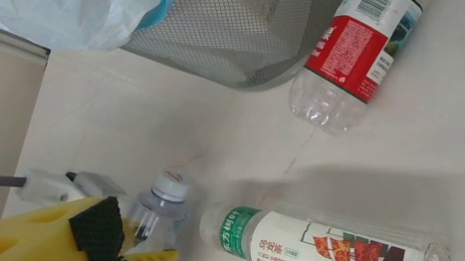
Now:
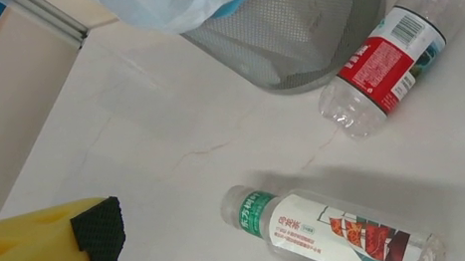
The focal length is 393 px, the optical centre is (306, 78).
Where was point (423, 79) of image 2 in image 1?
[403, 53]
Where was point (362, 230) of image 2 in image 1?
[351, 249]
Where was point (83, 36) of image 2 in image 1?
[47, 52]
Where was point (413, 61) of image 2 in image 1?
[387, 38]
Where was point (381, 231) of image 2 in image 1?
[372, 249]
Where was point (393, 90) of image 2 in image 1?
[369, 74]
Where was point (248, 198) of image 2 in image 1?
[227, 218]
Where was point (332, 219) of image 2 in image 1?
[316, 239]
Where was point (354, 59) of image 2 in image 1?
[321, 45]
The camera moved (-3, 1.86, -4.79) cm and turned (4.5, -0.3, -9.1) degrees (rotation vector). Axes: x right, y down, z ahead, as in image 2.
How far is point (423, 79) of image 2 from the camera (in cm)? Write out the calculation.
Match in image 1: (403, 53)
Lens distortion: small
Without the rotation = (403, 53) rotated by (-4.5, 0.3, 9.1) degrees = (405, 100)
Shift in y = 100 - 79 = 21 px
Pixels from centre = 100 - 78 = 22 px
Depth = (focal length * move down - pixels from centre * move ahead) / shift = (393 * 1.86 - 22 * (-4.79)) / 21 = (730.98 - (-105.38)) / 21 = 836.36 / 21 = 39.8 cm
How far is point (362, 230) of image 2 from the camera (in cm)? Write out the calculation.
Match in image 1: (351, 249)
Lens distortion: small
Without the rotation = (351, 249) rotated by (-4.5, 0.3, 9.1) degrees = (324, 292)
Shift in y = 292 - 230 = 62 px
Pixels from centre = 292 - 78 = 214 px
Depth = (focal length * move down - pixels from centre * move ahead) / shift = (393 * 1.86 - 214 * (-4.79)) / 62 = (730.98 - (-1025.06)) / 62 = 1756.04 / 62 = 28.3 cm
